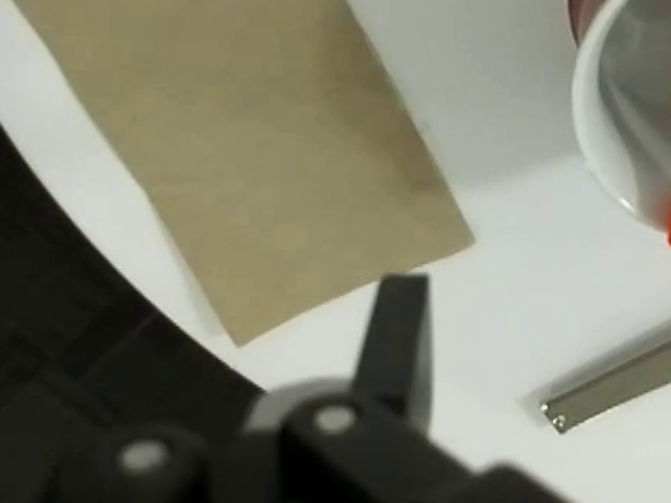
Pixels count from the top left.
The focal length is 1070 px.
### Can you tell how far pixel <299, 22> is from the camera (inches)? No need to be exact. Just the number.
15

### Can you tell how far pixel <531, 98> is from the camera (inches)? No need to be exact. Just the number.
15

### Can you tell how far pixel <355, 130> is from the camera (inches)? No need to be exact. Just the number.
15

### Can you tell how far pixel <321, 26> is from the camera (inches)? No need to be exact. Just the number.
15

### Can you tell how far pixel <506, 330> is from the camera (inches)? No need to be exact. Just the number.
17

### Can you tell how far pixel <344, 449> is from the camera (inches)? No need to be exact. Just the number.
4

